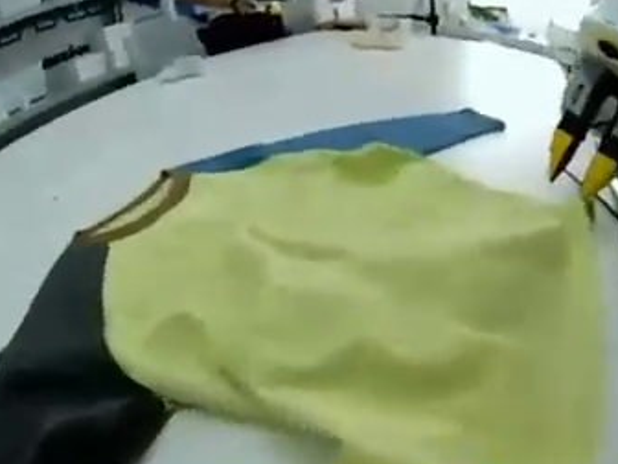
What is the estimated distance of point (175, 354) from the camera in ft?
0.65

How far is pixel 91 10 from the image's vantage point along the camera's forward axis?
2266 millimetres

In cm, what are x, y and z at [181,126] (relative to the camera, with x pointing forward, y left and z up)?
(57.0, 19.2, 16.9)

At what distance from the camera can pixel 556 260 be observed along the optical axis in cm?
25.0

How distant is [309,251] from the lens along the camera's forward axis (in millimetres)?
273

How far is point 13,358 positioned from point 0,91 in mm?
2236

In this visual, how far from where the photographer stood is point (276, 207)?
1.075 ft

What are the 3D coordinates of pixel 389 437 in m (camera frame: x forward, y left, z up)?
(0.151, -0.036, -0.087)

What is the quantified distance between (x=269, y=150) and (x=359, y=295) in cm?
25.4

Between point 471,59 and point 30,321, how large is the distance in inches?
50.04

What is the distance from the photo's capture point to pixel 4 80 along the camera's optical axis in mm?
1592

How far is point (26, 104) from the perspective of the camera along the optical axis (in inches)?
69.29

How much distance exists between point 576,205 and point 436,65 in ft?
2.41

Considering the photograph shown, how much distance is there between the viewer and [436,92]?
662 mm

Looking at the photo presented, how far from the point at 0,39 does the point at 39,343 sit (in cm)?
272.1

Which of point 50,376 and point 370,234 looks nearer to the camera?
point 50,376

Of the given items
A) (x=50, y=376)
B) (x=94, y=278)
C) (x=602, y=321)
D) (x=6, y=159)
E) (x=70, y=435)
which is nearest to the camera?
(x=70, y=435)

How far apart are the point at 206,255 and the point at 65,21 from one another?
292.3 cm

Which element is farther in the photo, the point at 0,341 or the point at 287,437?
the point at 0,341

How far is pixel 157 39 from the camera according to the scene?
1.98 meters

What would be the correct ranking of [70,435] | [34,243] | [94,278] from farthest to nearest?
1. [34,243]
2. [94,278]
3. [70,435]

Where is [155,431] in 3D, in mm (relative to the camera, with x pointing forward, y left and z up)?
(162, 75, -95)

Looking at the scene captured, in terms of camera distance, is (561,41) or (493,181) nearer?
(493,181)
